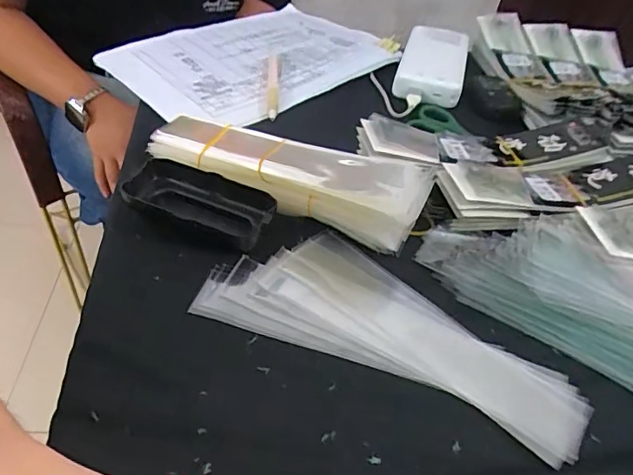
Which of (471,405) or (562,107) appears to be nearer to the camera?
(471,405)

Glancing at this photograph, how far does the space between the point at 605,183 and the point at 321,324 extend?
274 mm

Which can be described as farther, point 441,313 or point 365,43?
point 365,43

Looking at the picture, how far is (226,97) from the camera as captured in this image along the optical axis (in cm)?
49.2

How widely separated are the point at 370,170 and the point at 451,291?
0.332 feet

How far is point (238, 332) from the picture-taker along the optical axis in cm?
30.9

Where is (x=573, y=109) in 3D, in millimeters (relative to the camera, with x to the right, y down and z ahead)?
(234, -117, 474)

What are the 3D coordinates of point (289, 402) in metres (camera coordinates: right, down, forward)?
(-0.016, 0.094, 0.282)

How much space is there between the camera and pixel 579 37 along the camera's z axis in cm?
58.8

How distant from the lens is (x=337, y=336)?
0.317 meters

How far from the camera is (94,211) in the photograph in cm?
77.2

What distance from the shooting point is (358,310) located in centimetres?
33.3

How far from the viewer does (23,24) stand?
0.684m

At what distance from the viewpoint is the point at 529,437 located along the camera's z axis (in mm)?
282

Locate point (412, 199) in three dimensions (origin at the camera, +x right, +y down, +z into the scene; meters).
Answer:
(0.061, -0.024, 0.321)

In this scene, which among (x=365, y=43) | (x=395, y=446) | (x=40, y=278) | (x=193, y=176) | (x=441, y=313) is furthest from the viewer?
(x=40, y=278)

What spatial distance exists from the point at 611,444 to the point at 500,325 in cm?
8.6

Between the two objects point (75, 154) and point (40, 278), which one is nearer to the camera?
point (75, 154)

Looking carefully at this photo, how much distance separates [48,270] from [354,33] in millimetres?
1357

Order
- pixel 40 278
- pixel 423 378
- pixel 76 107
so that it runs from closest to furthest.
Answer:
1. pixel 423 378
2. pixel 76 107
3. pixel 40 278

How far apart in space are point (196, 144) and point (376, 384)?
8.84 inches

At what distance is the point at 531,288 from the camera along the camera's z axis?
33.1 centimetres

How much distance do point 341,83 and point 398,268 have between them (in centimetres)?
24.4
